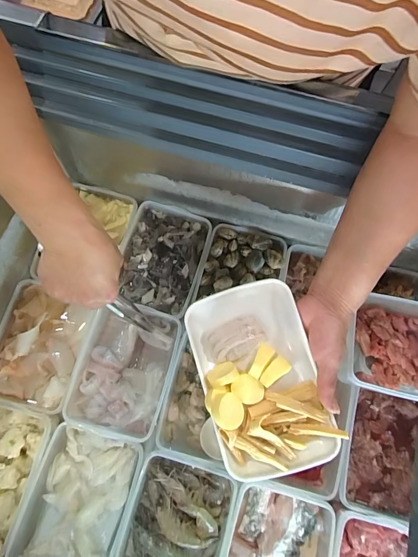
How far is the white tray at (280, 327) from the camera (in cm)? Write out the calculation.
Endpoints: (230, 288), (290, 474)
Real size ≈ 22.7 cm
Size in the image = √((290 - 230)² + (474 - 288)²) = 195 px
Focal length ≈ 340 px
Depth = focal length × real size / size in the image = 340 × 22.7 / 195 = 39.6 cm
